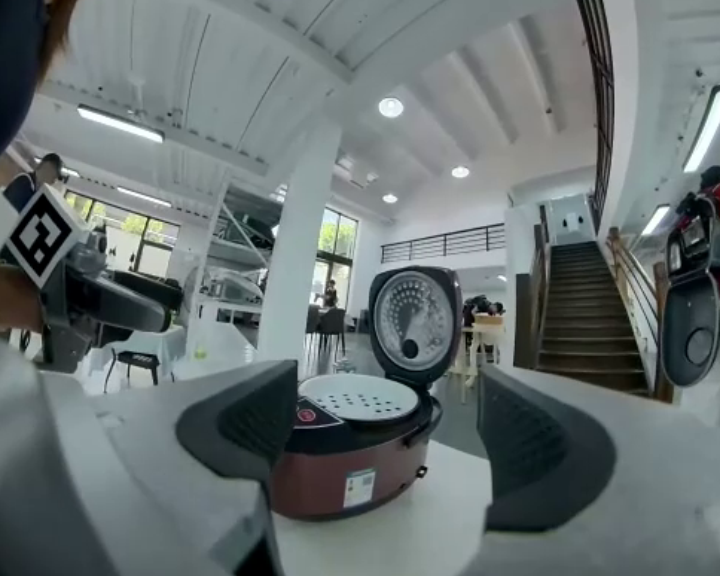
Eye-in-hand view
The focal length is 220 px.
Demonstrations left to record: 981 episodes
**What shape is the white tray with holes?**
The white tray is round.

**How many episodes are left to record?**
There are 981 episodes left to record.

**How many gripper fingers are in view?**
Two gripper fingers

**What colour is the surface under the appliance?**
The appliance is on a white surface.

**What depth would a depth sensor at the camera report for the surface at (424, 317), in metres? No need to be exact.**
0.5

